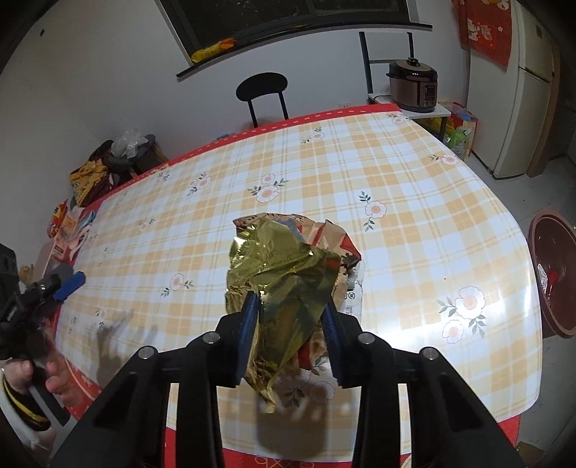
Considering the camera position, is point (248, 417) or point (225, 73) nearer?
point (248, 417)

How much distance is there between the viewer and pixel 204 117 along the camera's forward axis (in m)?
1.124

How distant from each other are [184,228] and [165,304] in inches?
5.80

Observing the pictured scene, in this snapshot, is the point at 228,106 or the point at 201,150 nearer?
the point at 201,150

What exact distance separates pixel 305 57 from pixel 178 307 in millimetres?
1300

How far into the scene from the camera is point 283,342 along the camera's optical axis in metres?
0.109

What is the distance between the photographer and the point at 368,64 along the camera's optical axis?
0.946 meters

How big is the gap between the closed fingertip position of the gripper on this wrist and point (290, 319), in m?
0.021

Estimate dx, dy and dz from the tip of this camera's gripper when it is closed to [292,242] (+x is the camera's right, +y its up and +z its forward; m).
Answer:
(0.002, 0.035, 0.000)

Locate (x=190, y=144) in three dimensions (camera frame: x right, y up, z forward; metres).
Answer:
(-0.624, 0.616, 1.253)

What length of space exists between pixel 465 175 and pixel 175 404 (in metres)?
0.528

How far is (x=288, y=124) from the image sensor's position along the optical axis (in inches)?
19.16

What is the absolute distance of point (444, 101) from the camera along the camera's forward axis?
3.598 feet

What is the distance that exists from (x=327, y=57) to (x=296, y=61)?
0.598 feet

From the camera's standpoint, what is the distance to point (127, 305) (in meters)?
0.327

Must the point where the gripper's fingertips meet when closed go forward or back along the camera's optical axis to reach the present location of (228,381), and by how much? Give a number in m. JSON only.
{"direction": "back", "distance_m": 0.065}

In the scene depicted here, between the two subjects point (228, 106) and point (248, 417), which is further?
point (228, 106)

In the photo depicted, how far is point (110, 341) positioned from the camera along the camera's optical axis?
0.293m

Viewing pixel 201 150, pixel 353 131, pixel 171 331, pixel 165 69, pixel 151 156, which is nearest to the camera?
pixel 171 331

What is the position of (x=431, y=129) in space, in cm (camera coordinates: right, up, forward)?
(94.6, 71.8, 108.9)

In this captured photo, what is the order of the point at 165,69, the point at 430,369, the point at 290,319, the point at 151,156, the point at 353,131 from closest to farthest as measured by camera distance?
the point at 430,369
the point at 290,319
the point at 353,131
the point at 165,69
the point at 151,156

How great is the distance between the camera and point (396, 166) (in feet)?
1.041

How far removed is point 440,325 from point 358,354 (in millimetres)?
185

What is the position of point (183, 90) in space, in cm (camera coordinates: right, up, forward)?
(-58.7, 85.0, 95.5)

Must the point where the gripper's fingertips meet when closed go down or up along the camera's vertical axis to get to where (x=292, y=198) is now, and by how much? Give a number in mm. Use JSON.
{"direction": "up", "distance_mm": 100}

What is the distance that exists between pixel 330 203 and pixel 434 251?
0.533 feet

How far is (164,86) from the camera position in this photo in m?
0.901
